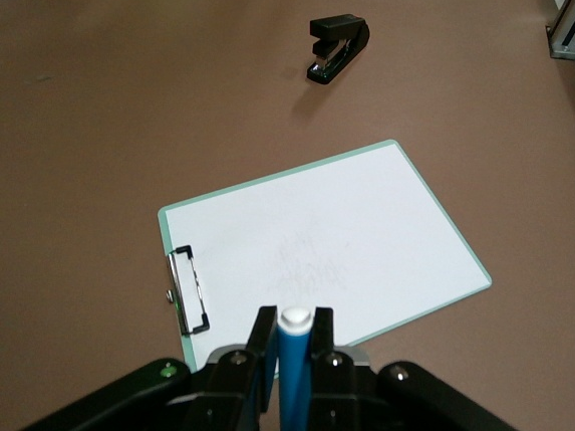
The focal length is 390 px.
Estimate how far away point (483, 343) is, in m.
0.366
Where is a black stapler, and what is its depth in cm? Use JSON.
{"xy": [344, 34], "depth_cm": 57.1}
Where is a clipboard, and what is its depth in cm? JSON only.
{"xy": [346, 232], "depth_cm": 43.2}
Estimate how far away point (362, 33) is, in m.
0.615
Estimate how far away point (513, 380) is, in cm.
34.7
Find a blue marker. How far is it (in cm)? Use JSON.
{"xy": [295, 319], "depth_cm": 13.9}
